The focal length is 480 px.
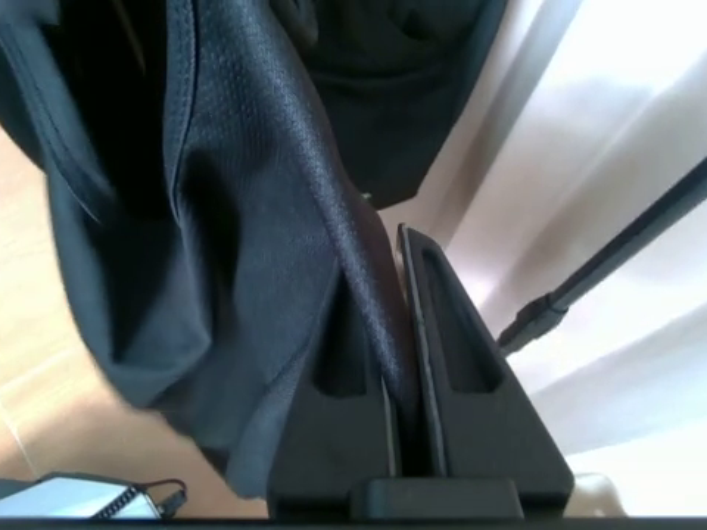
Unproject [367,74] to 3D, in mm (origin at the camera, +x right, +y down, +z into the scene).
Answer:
(14, -196, 487)

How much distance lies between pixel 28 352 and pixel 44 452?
0.238m

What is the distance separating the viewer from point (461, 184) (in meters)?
0.702

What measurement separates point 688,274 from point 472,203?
0.286m

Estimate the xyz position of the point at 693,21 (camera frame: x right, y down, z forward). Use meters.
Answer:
(0.271, -0.195, 0.375)

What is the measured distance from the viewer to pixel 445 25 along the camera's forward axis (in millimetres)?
474

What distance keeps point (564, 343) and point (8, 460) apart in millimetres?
1115

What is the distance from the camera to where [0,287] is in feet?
3.761

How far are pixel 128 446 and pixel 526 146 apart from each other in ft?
3.264

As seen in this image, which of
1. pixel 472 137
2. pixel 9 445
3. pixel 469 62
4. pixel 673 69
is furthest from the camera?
pixel 9 445

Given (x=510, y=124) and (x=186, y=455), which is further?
(x=186, y=455)

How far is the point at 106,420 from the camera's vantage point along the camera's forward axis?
41.09 inches

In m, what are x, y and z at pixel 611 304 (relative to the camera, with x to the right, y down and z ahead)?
(0.344, 0.052, 0.629)

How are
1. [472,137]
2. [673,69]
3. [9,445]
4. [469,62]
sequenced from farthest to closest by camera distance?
[9,445], [472,137], [469,62], [673,69]

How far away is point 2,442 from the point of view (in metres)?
0.984

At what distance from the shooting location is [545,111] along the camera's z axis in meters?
0.519

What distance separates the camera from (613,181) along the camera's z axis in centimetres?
51.0

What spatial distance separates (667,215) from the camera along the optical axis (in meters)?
0.307

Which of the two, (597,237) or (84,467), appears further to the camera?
(84,467)

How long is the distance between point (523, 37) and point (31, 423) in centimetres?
117.3

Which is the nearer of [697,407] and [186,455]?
[697,407]

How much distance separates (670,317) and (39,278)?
132.2cm

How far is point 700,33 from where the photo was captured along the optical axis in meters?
0.376
